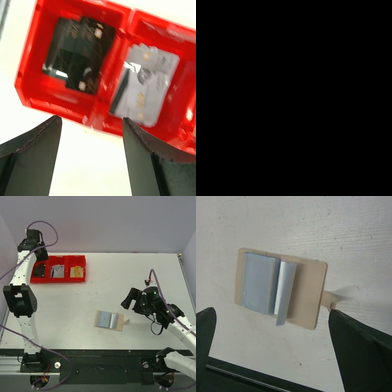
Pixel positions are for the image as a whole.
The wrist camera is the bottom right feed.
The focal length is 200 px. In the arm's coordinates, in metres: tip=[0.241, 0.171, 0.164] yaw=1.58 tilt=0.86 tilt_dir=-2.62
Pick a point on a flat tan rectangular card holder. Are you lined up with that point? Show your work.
Flat tan rectangular card holder: pixel (309, 293)
Going straight down, the gripper lands at: (328, 285)
Error right in the image ≈ -0.028 m
Error up in the image ≈ -0.014 m
Image right, in the arm's axes = (cos(yaw), sin(yaw)) = (cos(1.58), sin(1.58)) = (-0.009, 1.000)
Image up, in the arm's axes = (-sin(yaw), cos(yaw)) = (-1.000, -0.009)
Move = error right × image right + error up × image up = -0.028 × (-0.009, 1.000) + (-0.014) × (-1.000, -0.009) = (0.014, -0.028) m
Target = tip + move = (0.241, 0.171) + (0.014, -0.028) = (0.255, 0.143) m
Length of the move = √(0.014² + (-0.028)²) = 0.031 m
Lined up (within 0.02 m)? 0.031 ≥ 0.02, so no
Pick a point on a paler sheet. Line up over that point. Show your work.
Paler sheet: pixel (285, 293)
Going straight down, the gripper lands at: (328, 285)
Error right in the image ≈ -0.065 m
Error up in the image ≈ -0.015 m
Image right, in the arm's axes = (cos(yaw), sin(yaw)) = (cos(1.58), sin(1.58)) = (-0.009, 1.000)
Image up, in the arm's axes = (-sin(yaw), cos(yaw)) = (-1.000, -0.009)
Move = error right × image right + error up × image up = -0.065 × (-0.009, 1.000) + (-0.015) × (-1.000, -0.009) = (0.016, -0.065) m
Target = tip + move = (0.241, 0.171) + (0.016, -0.065) = (0.257, 0.106) m
Length of the move = √(0.016² + (-0.065)²) = 0.067 m
Lined up to begin with (within 0.02 m)? 0.067 ≥ 0.02, so no
